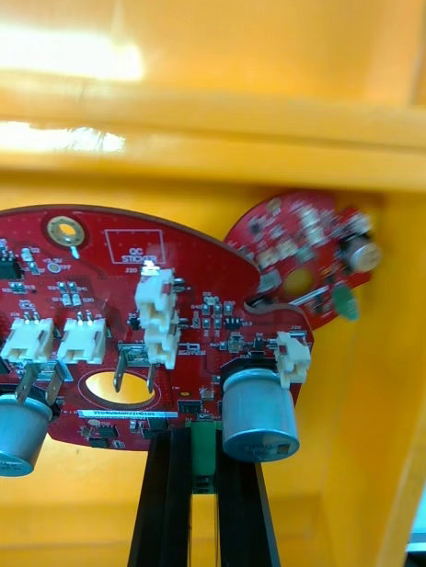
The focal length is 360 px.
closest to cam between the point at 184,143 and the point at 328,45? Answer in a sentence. Depth-wise, of the point at 184,143 and the point at 328,45, the nearer is the point at 184,143.
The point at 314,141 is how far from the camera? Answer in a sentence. The depth of the point at 314,141 is 12.8 centimetres.
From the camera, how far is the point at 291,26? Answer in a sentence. Judging by eye, the point at 291,26 is 17.1 centimetres from the camera.
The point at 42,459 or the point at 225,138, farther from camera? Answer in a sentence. Of the two, the point at 42,459 and the point at 225,138, the farther is the point at 42,459.
